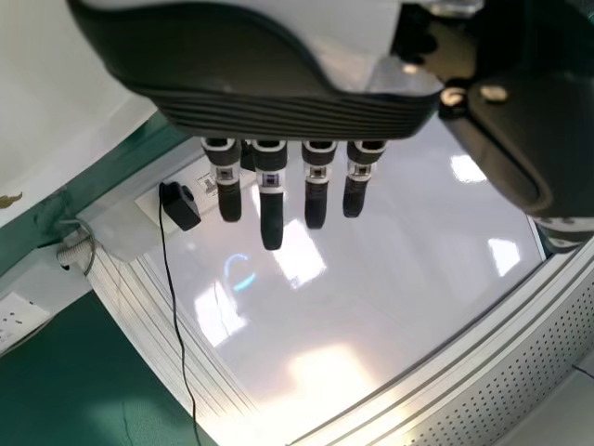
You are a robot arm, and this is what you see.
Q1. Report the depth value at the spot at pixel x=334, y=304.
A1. Around 22.2 inches.

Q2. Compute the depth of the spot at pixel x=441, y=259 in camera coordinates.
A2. Around 23.6 inches.

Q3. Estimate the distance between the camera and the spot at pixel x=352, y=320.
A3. Around 22.5 inches.

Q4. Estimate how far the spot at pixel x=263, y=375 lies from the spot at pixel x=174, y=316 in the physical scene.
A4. Around 6.7 inches.

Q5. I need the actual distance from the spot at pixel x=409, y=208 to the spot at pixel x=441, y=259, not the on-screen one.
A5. Around 4.4 inches.

